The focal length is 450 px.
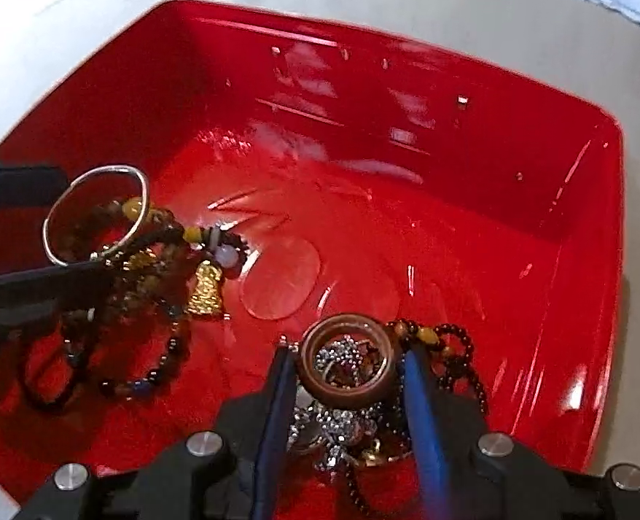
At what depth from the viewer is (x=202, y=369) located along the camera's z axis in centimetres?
17.7

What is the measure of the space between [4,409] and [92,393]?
5.3 centimetres

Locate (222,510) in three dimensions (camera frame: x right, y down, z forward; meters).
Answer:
(-0.017, 0.043, 0.067)

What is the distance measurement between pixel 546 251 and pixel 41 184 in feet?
0.73

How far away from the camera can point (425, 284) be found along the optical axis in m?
0.19

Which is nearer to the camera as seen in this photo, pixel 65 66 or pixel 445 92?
pixel 445 92

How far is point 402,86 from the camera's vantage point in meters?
0.20

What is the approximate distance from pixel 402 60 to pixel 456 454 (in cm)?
17.3

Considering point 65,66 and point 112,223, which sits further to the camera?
point 65,66

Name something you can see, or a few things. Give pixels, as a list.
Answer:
- brown wooden ring (346,370)

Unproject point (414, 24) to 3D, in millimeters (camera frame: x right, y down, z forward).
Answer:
(71, -182, 307)

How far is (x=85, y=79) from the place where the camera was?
0.19 meters

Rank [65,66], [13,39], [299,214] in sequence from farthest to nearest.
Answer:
[13,39], [65,66], [299,214]

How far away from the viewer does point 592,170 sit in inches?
6.48

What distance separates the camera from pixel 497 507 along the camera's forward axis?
0.06 meters

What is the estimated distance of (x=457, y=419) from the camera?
0.09 metres

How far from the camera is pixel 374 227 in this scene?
210 mm

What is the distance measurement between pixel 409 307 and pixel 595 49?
304mm
